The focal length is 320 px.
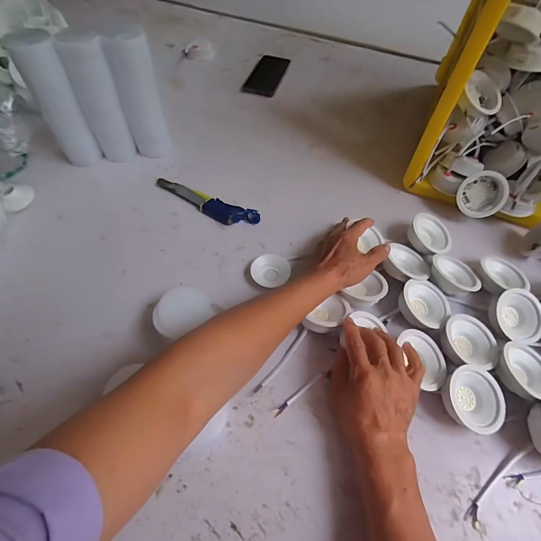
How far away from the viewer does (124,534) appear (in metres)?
0.312

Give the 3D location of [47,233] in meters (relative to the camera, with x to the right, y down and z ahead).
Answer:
(-0.346, -0.058, 0.498)

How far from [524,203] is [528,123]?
0.125 metres

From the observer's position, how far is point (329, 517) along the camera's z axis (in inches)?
12.72

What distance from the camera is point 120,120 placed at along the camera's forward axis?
559 mm

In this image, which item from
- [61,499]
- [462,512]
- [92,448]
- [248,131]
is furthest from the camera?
[248,131]

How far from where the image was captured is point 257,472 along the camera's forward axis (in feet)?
1.125

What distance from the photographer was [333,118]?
2.371 ft

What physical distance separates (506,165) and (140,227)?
24.42 inches

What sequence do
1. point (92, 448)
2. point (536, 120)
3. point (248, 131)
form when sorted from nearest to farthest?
1. point (92, 448)
2. point (536, 120)
3. point (248, 131)

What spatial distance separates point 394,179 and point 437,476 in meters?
0.472

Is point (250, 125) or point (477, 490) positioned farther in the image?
point (250, 125)

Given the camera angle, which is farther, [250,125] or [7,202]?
[250,125]

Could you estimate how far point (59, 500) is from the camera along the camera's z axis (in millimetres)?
152

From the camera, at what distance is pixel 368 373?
329 mm

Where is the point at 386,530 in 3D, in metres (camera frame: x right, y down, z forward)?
(0.101, 0.224, 0.278)

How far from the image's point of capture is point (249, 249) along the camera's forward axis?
50.5 cm

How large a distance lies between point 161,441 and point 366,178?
0.547 metres

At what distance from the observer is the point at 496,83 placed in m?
0.503

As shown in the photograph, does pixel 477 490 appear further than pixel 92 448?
Yes

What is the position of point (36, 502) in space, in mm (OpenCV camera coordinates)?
(-107, 106, 147)

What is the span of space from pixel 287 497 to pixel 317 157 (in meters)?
0.545

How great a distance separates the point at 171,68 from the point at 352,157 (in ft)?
1.709
